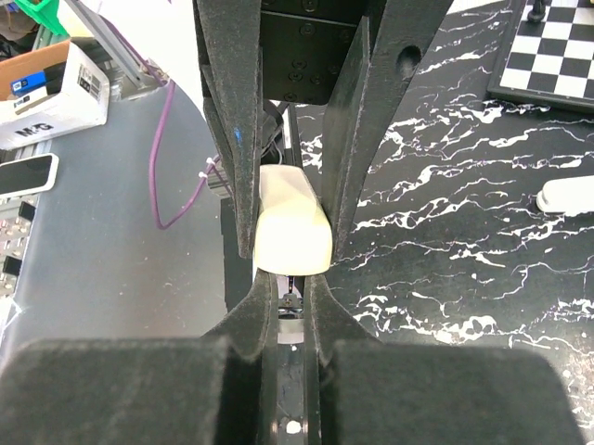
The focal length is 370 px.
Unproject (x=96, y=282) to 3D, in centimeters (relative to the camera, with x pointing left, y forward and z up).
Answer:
(32.5, 58.3, -9.1)

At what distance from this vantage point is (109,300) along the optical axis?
1.844 ft

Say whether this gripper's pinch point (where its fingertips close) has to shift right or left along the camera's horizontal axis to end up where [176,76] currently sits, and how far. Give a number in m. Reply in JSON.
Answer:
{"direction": "left", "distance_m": 0.141}

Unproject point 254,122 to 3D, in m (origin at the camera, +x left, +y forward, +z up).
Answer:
(0.014, 0.121, 0.034)

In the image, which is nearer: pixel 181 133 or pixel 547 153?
pixel 547 153

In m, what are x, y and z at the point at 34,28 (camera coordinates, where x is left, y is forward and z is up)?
(0.805, 1.103, 0.607)

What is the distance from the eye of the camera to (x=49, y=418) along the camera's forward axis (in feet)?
0.095

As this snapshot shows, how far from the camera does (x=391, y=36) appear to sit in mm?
112

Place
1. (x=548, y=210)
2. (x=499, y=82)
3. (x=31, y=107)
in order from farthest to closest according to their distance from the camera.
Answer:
(x=31, y=107)
(x=499, y=82)
(x=548, y=210)

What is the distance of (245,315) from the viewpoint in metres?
0.092

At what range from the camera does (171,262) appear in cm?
56.4

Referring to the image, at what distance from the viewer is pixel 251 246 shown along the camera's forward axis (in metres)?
0.141

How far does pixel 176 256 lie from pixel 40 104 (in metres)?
0.392

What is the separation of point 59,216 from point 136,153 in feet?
0.591

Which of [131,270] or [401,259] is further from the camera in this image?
[131,270]

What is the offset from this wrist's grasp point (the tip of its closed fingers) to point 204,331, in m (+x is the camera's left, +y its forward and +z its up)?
(0.128, 0.358, -0.127)

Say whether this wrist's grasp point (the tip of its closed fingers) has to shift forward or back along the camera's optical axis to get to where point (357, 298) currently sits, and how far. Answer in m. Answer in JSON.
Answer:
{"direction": "forward", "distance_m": 0.328}

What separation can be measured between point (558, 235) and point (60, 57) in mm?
888

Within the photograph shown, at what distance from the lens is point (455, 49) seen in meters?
0.609

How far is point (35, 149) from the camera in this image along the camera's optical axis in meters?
0.752

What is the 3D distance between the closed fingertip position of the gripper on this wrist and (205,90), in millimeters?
90

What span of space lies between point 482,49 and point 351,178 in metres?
0.611

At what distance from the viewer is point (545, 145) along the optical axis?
19.87 inches

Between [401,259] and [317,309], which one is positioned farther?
[401,259]

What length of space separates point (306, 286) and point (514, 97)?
56.2 cm

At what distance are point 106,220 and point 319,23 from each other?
606 mm

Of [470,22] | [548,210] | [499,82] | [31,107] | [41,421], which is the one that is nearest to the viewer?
[41,421]
